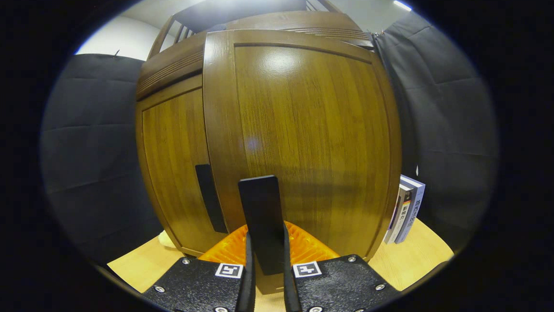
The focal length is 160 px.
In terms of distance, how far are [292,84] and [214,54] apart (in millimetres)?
88

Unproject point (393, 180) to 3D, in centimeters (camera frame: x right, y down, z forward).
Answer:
(15.1, 3.5, 15.6)

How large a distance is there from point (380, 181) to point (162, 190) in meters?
0.31

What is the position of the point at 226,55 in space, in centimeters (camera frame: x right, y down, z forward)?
(-4.9, -11.5, 11.7)

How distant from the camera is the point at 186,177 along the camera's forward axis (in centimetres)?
18.2

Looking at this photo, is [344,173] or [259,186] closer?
[259,186]

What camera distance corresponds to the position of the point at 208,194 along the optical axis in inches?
6.87

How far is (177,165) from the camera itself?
18.1cm

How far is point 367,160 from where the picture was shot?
0.15m

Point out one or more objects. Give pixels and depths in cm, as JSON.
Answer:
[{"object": "door panel", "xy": [305, 136], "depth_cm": 14.4}]

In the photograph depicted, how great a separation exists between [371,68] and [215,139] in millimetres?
207

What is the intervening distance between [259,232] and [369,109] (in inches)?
6.91

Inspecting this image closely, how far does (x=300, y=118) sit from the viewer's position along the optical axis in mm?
141

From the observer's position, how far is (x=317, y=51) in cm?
13.1

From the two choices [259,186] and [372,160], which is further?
[372,160]

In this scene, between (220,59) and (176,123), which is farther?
(176,123)

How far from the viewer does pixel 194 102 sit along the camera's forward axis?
16.8 centimetres

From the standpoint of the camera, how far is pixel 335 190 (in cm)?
15.5
